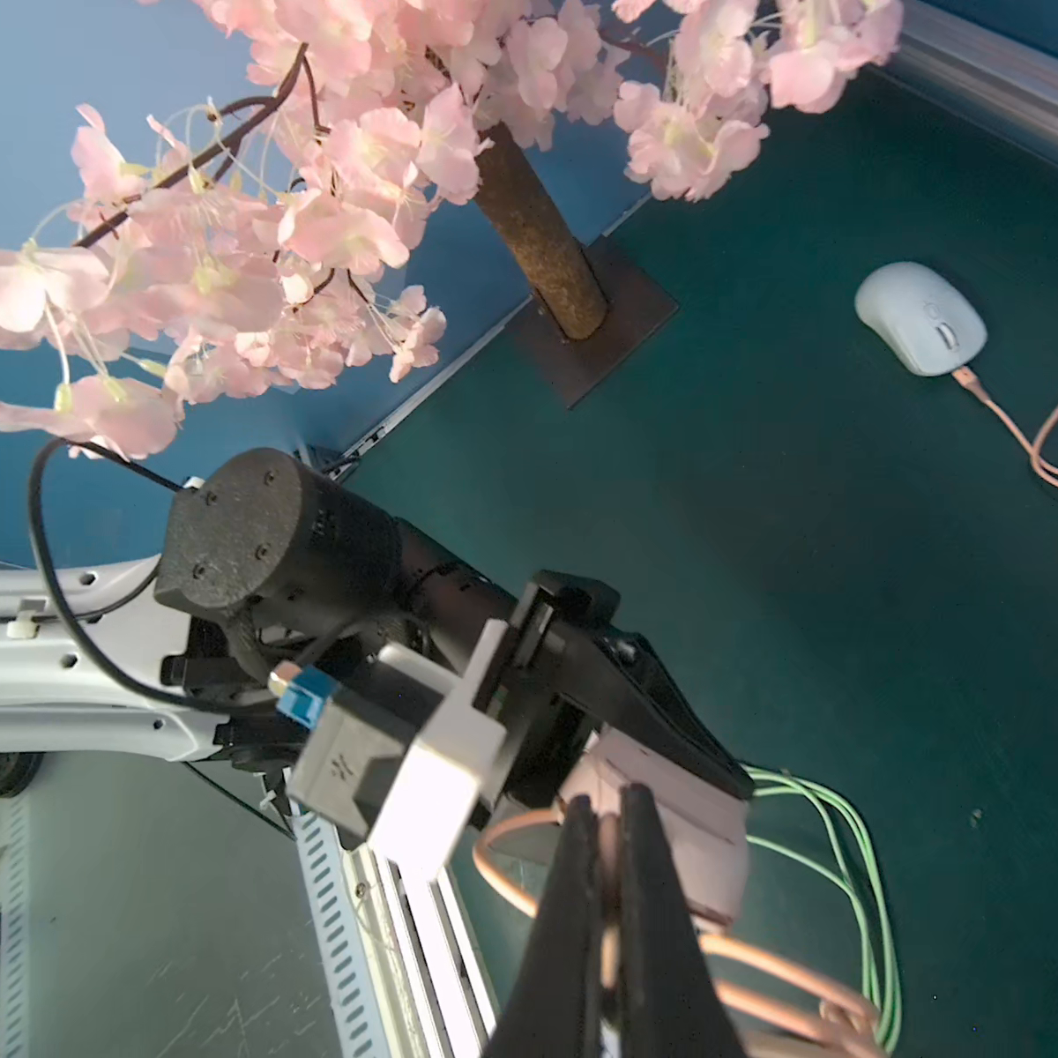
<question>What length does the mouse at (x=912, y=306) have?</question>
<answer>I make the mouse at (x=912, y=306) about 101 mm.</answer>
<question>What depth would a depth sensor at the camera report for the mouse at (x=912, y=306)?</question>
<answer>Close to 464 mm.</answer>
